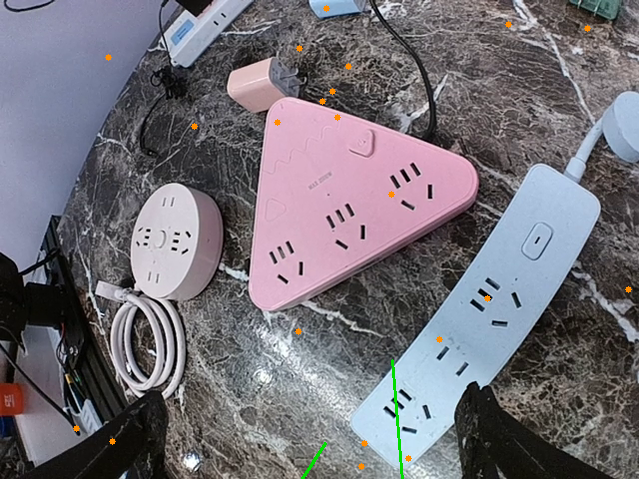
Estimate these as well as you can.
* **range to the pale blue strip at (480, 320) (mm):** 146
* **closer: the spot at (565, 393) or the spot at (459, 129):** spot at (565, 393)
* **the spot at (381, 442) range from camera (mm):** 156
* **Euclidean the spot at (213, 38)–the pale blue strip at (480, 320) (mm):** 396
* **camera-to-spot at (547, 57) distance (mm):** 169
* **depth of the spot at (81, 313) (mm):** 387
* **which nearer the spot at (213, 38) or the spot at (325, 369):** spot at (325, 369)
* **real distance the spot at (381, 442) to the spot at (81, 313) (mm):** 418
